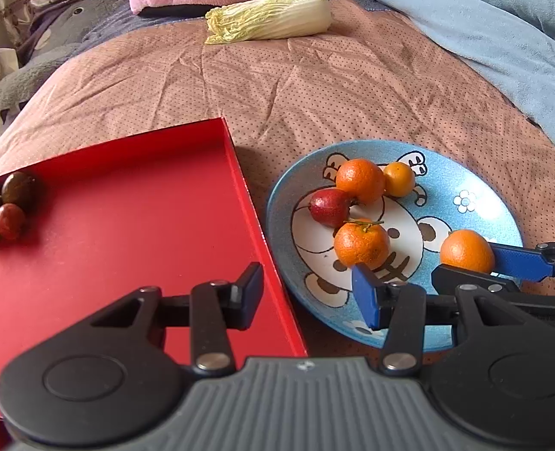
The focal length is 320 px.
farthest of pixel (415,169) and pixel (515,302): Pixel (415,169).
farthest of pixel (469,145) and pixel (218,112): Pixel (218,112).
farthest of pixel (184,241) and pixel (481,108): Pixel (481,108).
